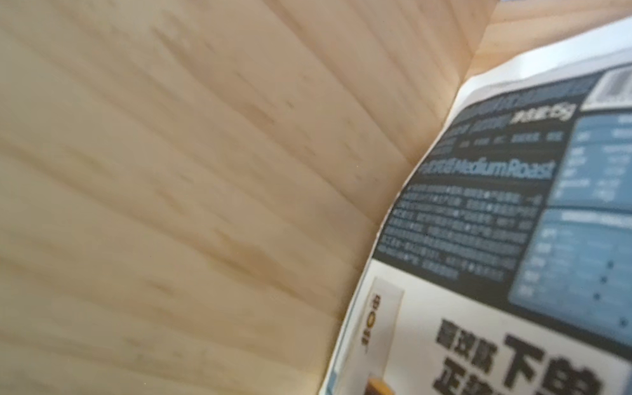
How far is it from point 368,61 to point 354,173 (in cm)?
3.1

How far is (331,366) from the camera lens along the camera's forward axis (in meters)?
0.13

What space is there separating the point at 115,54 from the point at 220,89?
22 mm

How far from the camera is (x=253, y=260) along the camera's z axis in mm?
109

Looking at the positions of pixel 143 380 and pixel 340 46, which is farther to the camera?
pixel 340 46

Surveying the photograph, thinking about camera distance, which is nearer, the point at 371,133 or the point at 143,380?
the point at 143,380

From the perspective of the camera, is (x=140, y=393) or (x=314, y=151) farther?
(x=314, y=151)

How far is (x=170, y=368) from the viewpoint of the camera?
9.8 centimetres

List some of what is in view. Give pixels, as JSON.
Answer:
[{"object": "grey-blue bag", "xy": [551, 279]}]

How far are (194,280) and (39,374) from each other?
3.1 centimetres

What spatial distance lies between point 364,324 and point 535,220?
57 mm

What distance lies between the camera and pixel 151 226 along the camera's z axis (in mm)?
91

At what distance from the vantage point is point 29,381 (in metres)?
0.08

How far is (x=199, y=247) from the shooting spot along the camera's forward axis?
0.10 meters

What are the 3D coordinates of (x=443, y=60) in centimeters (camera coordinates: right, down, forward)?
(4.5, -4.4, 14.5)

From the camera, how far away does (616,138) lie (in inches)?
3.58

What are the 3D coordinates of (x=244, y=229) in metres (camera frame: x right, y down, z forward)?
(-0.017, 0.007, 0.106)

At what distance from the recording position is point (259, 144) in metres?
0.10
